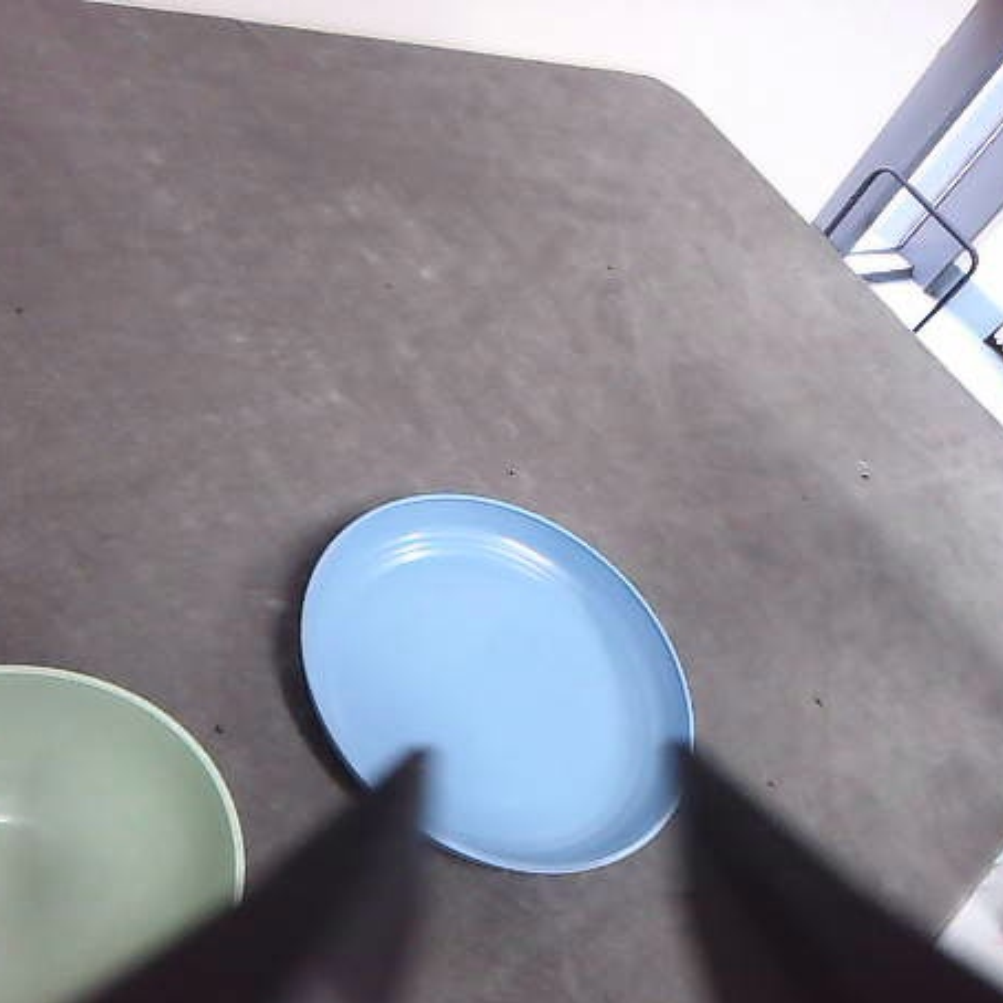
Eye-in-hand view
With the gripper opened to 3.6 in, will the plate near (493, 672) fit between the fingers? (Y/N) N
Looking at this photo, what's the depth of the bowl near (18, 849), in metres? 0.345
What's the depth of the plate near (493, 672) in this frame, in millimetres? 478
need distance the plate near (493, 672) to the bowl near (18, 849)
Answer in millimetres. 208
